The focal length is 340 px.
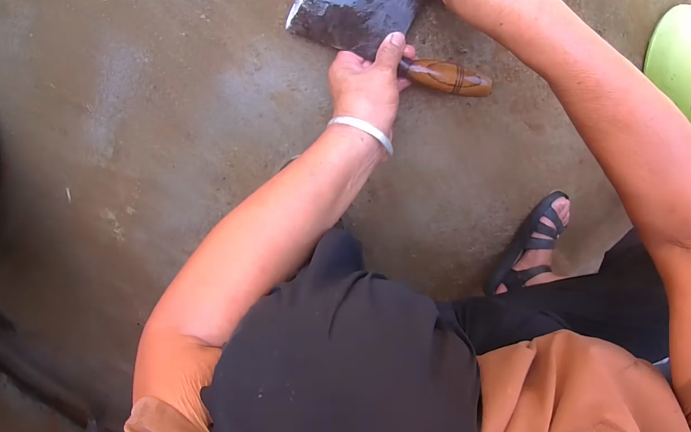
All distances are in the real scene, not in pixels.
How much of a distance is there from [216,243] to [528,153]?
1.450 feet

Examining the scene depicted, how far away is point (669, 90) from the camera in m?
0.316

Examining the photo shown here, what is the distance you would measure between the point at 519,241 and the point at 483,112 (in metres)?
0.275

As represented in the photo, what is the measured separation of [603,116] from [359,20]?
0.786ft

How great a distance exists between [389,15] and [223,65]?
18.1 centimetres

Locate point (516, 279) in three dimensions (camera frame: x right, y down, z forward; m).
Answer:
(0.294, 0.117, 0.537)

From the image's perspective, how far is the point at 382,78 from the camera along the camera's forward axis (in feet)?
0.903

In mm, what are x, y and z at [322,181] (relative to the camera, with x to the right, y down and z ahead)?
(-18, -26, 258)

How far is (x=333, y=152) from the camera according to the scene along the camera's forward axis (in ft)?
0.862

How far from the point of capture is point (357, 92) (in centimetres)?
27.3

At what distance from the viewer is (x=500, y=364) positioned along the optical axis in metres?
0.185

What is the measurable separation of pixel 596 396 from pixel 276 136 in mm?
387

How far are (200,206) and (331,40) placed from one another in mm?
273

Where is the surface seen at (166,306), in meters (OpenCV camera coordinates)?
(-0.127, 0.065, 0.211)

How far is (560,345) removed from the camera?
0.189m

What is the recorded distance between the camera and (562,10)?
162 mm

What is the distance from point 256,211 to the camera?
24.1 cm

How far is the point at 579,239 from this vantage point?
61.4 centimetres
